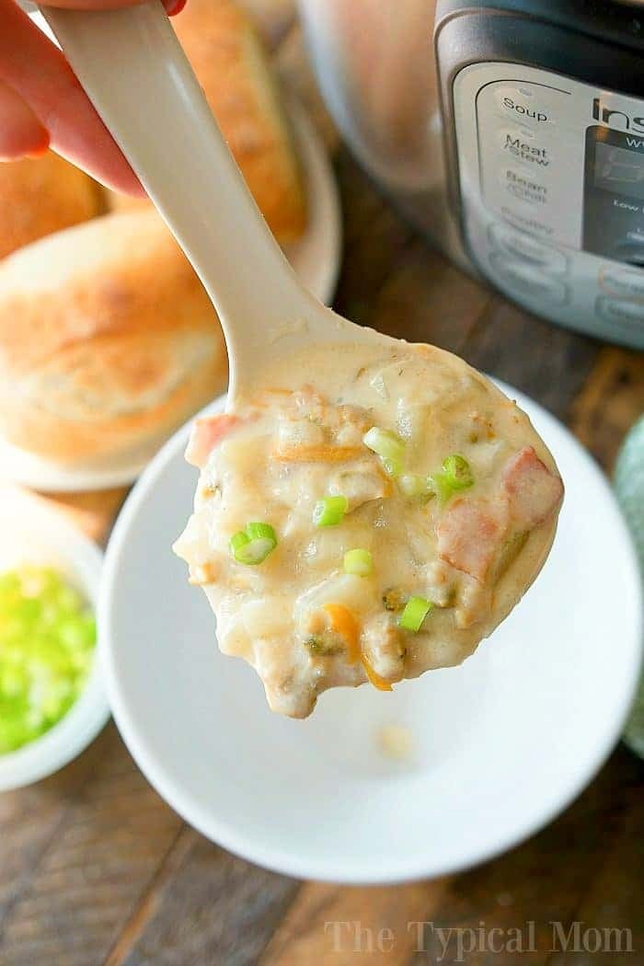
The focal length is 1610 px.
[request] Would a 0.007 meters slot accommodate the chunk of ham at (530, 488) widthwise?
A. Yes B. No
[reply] B.
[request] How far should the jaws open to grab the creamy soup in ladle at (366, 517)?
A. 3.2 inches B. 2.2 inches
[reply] A.
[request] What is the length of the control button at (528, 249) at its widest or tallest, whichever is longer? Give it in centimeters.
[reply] 2.4 centimeters.
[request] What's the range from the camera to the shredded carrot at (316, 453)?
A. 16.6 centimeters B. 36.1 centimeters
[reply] B.
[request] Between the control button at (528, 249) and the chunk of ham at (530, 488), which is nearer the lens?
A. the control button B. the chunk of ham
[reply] B.
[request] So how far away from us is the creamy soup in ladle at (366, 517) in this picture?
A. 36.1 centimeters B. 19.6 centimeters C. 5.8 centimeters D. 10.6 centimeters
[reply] A.
